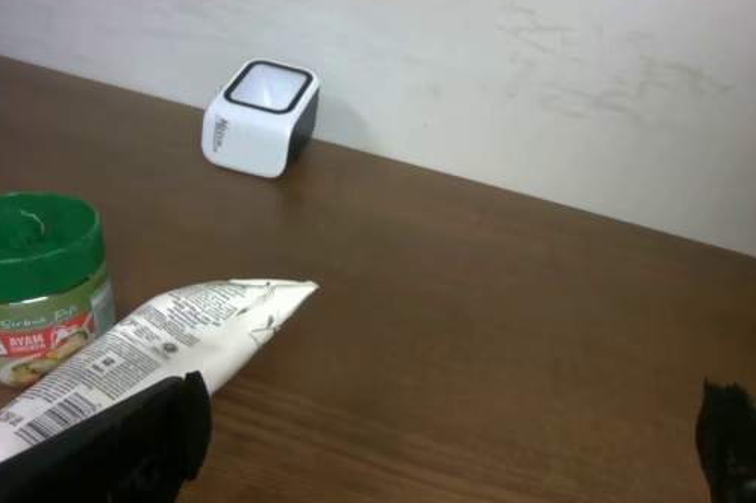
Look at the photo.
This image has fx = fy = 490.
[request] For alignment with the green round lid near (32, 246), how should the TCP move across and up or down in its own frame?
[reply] To center the green round lid near (32, 246) on the tool axis, the gripper moves 19.6 centimeters to the left and 3.3 centimeters down.
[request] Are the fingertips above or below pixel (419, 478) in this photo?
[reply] In the photo, the fingertips are above pixel (419, 478).
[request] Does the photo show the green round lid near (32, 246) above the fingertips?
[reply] Yes.
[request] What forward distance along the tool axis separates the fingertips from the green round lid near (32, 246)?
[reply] The gripper's remaining advance to be level with the green round lid near (32, 246) is 13.5 centimeters.
